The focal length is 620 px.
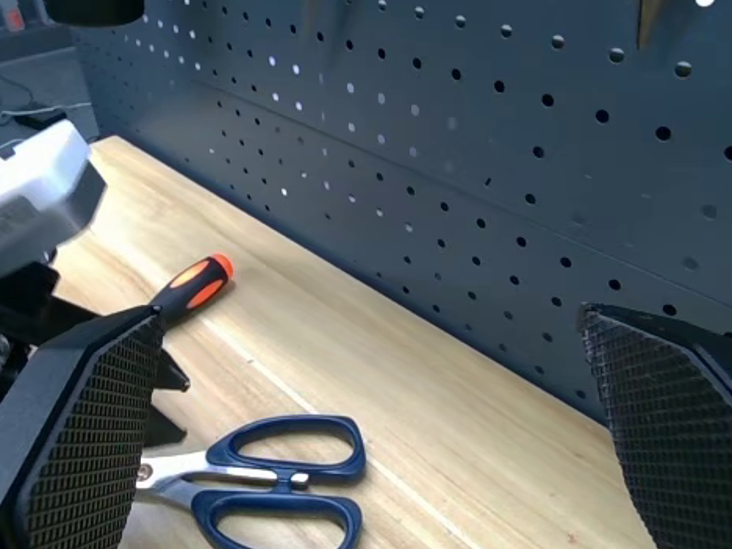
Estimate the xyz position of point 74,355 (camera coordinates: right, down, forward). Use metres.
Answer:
(-0.037, 0.010, 0.075)

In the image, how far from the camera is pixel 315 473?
0.322 m

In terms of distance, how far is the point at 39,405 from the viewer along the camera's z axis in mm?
67

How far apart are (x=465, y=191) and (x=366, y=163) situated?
77 millimetres

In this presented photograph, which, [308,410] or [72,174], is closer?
[72,174]

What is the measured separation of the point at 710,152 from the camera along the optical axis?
0.257 meters

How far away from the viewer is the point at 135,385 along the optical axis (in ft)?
0.288

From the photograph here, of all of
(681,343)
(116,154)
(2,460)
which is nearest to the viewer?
(2,460)

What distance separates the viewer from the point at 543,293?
0.356 metres

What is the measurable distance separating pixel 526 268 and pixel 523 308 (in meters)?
0.029

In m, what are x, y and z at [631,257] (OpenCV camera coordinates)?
(0.126, -0.008, 0.306)

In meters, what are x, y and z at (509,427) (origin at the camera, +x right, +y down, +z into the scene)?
(0.081, 0.088, 0.364)

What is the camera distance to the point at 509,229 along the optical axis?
350 mm

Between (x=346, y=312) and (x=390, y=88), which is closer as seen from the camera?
(x=390, y=88)

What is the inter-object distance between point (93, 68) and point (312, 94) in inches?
14.39

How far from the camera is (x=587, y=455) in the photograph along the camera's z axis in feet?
1.153

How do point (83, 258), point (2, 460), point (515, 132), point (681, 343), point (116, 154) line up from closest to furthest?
point (2, 460)
point (681, 343)
point (515, 132)
point (83, 258)
point (116, 154)

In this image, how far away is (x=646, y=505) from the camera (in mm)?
89

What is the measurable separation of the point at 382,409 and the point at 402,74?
193 mm

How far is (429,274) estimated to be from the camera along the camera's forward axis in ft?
1.359

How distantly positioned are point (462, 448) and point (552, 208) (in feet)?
0.457

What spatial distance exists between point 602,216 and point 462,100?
91 millimetres
